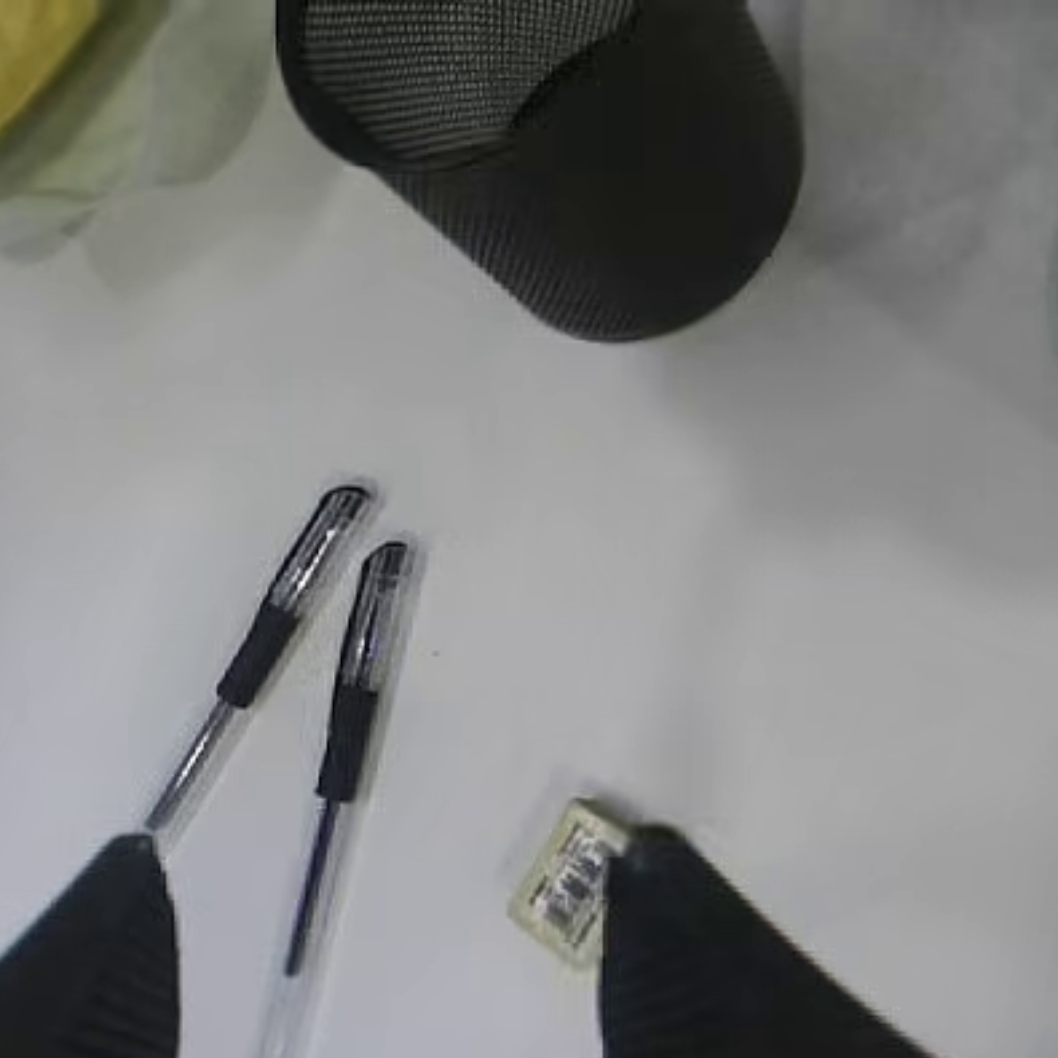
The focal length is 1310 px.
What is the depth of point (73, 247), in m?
0.44
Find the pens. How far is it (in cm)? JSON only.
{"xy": [336, 780], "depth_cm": 33.9}
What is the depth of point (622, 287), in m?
0.29
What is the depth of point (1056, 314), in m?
0.20
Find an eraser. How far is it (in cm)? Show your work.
Location: (569, 874)
Opposite edges: (549, 946), (590, 799)
Size in pixels = √((590 − 549)² + (946 − 799)²) = 153 px
True size ≈ 3.5 cm
Distance = focal length × true size ÷ size in pixels = 1310 × 3.5 ÷ 153 = 30.0 cm
